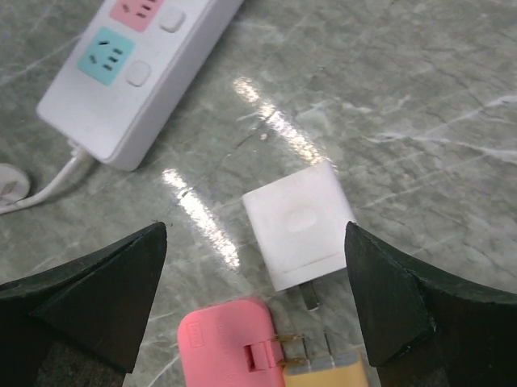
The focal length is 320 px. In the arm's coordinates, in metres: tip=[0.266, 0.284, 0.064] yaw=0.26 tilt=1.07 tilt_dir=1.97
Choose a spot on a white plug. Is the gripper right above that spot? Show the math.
White plug: pixel (299, 224)
Going straight down, the gripper lands at: (265, 233)
Offset right in the image ≈ 0.019 m
Offset up in the image ≈ 0.004 m
Image right, in the arm's axes = (cos(yaw), sin(yaw)) = (cos(0.26), sin(0.26)) = (0.966, 0.257)
Image up, in the arm's axes = (-sin(yaw), cos(yaw)) = (-0.257, 0.966)
Move = offset right * image right + offset up * image up = 0.019 * (0.966, 0.257) + 0.004 * (-0.257, 0.966) = (0.017, 0.009) m
Target = tip + move = (0.266, 0.284) + (0.017, 0.009) = (0.283, 0.293) m
Length of the move = sqrt(0.017^2 + 0.009^2) = 0.019 m
Lined up (within 0.02 m)? 0.019 < 0.02, so yes
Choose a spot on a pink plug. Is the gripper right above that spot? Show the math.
Pink plug: pixel (230, 347)
Going straight down, the gripper lands at: (265, 233)
Offset right in the image ≈ -0.024 m
Offset up in the image ≈ -0.064 m
Image right, in the arm's axes = (cos(yaw), sin(yaw)) = (cos(0.26), sin(0.26)) = (0.966, 0.257)
Image up, in the arm's axes = (-sin(yaw), cos(yaw)) = (-0.257, 0.966)
Move = offset right * image right + offset up * image up = -0.024 * (0.966, 0.257) + (-0.064) * (-0.257, 0.966) = (-0.007, -0.068) m
Target = tip + move = (0.266, 0.284) + (-0.007, -0.068) = (0.259, 0.216) m
Length of the move = sqrt((-0.007)^2 + (-0.068)^2) = 0.068 m
Lined up (within 0.02 m)? 0.068 >= 0.02, so no
